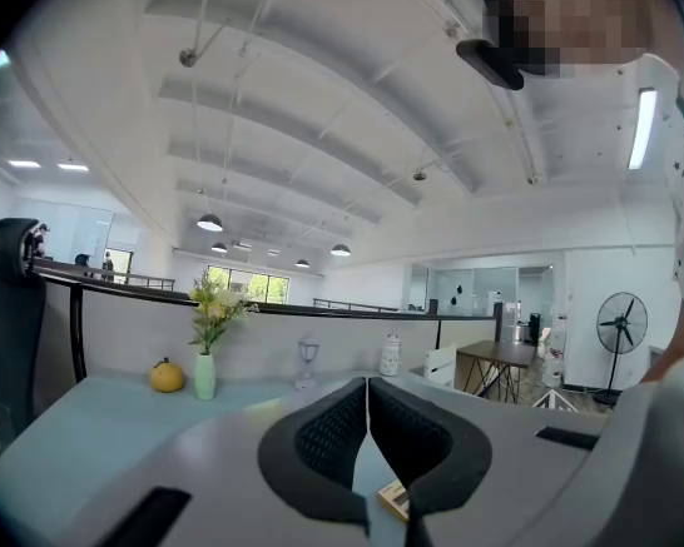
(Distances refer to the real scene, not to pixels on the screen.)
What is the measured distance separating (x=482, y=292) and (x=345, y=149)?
15.096ft

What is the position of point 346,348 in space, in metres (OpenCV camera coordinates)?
(0.015, 0.326, 0.780)

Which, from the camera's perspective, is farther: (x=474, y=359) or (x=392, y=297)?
(x=392, y=297)

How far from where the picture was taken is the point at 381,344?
2.919 feet

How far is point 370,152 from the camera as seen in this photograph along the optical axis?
309.0cm

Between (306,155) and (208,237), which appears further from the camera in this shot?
(208,237)

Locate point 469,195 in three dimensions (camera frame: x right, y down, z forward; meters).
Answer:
(2.543, -1.637, 3.219)

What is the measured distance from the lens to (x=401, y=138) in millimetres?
2602

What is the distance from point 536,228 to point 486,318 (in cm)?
203.2

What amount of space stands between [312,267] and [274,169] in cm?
299.6

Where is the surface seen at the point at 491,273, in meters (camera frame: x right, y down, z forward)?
(3.809, -0.047, 3.973)

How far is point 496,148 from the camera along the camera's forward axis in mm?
2065

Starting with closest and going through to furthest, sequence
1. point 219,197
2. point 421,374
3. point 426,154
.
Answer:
point 421,374, point 426,154, point 219,197

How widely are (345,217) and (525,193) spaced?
4290 mm

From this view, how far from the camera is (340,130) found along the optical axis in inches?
106.74

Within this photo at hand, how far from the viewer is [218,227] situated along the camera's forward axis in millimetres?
3261

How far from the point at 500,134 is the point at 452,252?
2.327 metres

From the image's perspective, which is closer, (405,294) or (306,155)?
(306,155)

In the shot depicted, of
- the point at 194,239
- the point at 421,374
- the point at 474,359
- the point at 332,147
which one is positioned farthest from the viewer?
the point at 194,239

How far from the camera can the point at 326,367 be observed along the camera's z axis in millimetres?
723

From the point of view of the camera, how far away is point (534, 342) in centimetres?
297.1

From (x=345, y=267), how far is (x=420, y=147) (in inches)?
163.27

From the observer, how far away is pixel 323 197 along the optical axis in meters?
4.491
